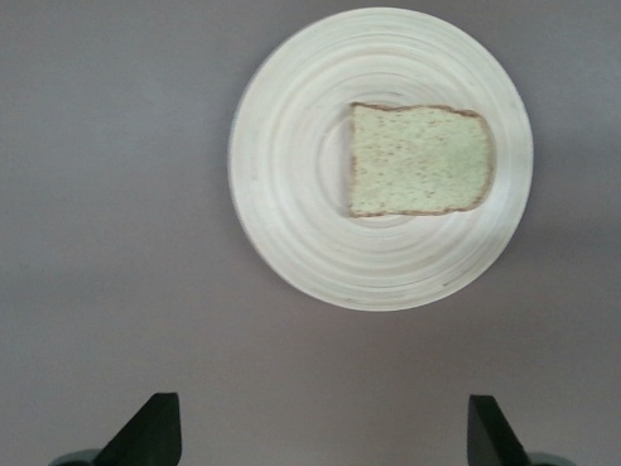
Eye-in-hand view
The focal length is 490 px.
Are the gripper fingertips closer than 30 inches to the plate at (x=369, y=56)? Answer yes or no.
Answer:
yes
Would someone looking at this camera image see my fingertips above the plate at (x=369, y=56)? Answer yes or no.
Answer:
no
